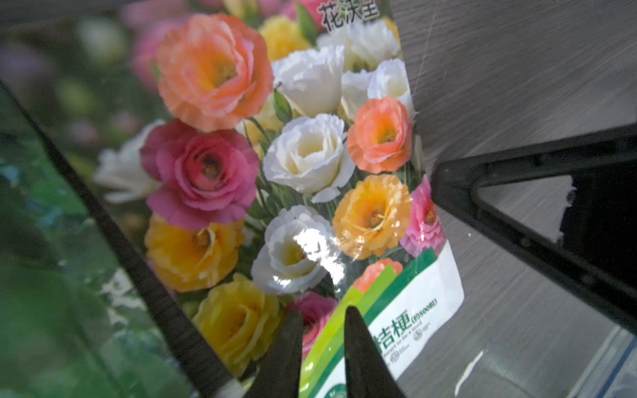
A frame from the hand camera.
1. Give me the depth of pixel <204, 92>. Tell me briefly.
6.8 cm.
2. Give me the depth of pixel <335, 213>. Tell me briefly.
9.2 cm.
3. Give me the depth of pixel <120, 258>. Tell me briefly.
6.6 cm.
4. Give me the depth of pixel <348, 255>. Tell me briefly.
9.7 cm.
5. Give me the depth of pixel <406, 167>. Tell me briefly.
10.3 cm.
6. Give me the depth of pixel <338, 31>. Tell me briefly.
8.0 cm.
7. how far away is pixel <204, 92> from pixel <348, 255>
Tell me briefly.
Around 7.4 cm, point to point.
